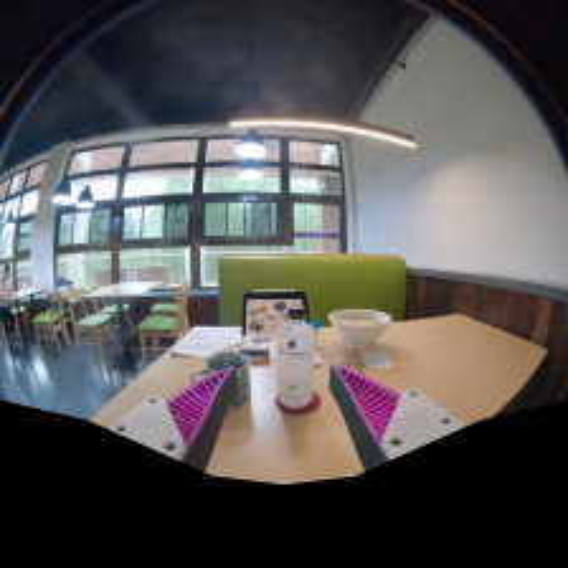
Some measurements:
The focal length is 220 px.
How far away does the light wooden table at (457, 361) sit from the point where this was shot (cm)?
47
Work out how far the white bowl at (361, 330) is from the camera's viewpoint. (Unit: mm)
586
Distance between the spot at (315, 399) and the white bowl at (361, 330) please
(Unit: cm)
26
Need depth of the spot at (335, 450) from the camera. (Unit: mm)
255
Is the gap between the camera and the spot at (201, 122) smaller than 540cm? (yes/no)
Yes
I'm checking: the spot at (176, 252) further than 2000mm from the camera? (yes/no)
Yes
